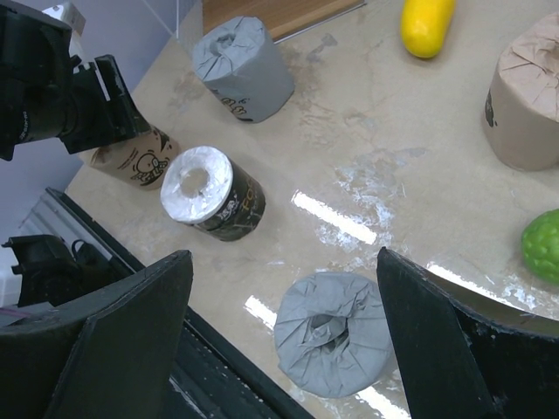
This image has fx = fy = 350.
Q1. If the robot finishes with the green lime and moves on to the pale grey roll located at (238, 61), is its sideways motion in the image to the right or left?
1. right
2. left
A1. 2

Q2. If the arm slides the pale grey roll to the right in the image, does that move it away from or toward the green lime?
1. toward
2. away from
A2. 1

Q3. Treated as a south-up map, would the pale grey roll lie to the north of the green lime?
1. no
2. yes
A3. 1

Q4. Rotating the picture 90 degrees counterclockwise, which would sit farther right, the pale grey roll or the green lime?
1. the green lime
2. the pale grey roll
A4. 1

